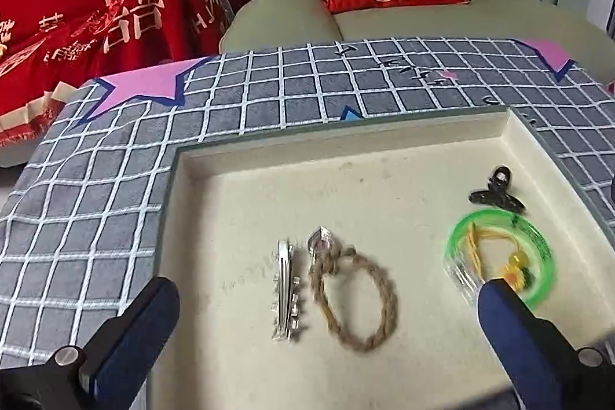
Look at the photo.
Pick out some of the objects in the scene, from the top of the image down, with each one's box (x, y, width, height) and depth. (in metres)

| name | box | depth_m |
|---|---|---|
| black hair claw clip | [469, 166, 56, 48] | 0.237 |
| green bangle | [445, 208, 110, 100] | 0.197 |
| silver hair clip | [273, 240, 27, 101] | 0.193 |

